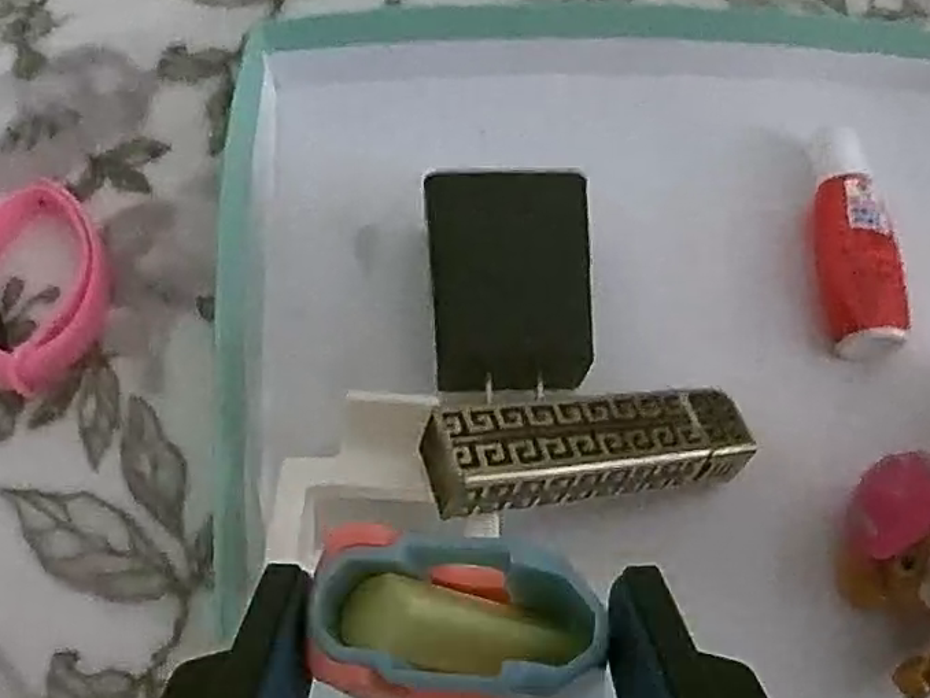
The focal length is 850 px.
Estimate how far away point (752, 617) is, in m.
0.20
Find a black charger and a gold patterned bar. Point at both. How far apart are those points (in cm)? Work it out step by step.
Black charger: at (508, 276), depth ≈ 20.0 cm
Gold patterned bar: at (590, 468), depth ≈ 17.8 cm
Difference across the image ≈ 4.6 cm
Depth difference = 20.0 - 17.8 = 2.2 cm
Total distance = √(difference across the image² + depth difference²) = √(4.6² + 2.2²) = 5.1 cm
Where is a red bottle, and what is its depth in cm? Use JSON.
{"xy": [857, 255], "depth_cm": 21.5}
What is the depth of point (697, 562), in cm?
20.4
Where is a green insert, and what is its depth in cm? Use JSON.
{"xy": [453, 639], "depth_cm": 10.2}
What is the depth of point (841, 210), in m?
0.22
